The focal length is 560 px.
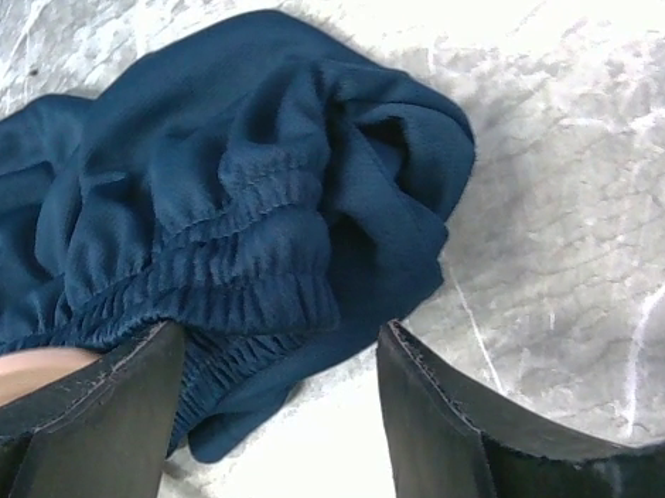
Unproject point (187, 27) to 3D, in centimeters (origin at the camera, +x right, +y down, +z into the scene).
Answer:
(-6.7, -10.3, 25.6)

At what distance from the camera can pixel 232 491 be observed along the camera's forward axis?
24.5 centimetres

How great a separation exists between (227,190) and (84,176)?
0.09 m

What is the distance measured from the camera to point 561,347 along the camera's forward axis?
196mm

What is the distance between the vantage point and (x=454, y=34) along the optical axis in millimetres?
211

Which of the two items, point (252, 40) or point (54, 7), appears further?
point (54, 7)

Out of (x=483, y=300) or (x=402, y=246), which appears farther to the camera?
(x=483, y=300)

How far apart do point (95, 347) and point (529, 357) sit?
0.15 metres

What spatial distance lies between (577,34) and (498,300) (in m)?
0.10

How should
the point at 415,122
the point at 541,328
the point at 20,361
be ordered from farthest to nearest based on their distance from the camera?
the point at 541,328 > the point at 415,122 > the point at 20,361

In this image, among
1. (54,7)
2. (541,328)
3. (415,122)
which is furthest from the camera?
(54,7)

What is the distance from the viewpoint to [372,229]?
15.8 centimetres

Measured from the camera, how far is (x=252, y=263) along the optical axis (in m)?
0.15

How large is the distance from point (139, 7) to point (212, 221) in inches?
6.32

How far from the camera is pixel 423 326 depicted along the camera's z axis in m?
0.21

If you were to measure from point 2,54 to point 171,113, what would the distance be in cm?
15.6

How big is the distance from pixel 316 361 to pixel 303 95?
0.278ft

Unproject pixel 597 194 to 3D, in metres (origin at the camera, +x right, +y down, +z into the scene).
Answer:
(0.089, -0.018, 0.192)

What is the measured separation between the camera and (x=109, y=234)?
18.6cm

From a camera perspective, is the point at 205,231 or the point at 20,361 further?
the point at 205,231

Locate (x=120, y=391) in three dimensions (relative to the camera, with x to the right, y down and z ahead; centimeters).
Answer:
(-3.8, 2.5, 9.6)

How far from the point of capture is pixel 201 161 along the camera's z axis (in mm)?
176

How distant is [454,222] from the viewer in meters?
0.21
